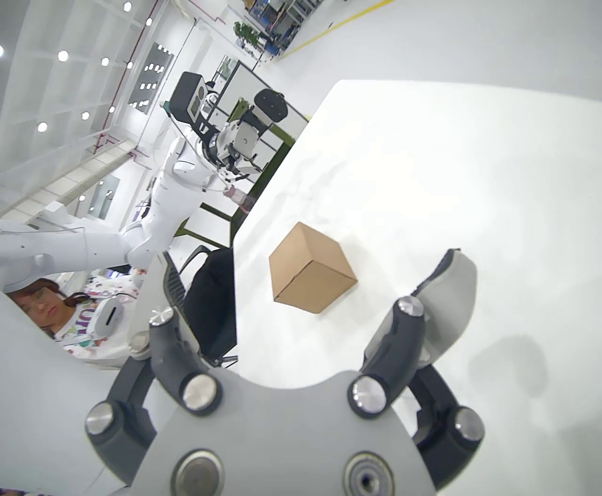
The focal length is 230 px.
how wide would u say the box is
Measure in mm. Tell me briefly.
Best guess: 111 mm.

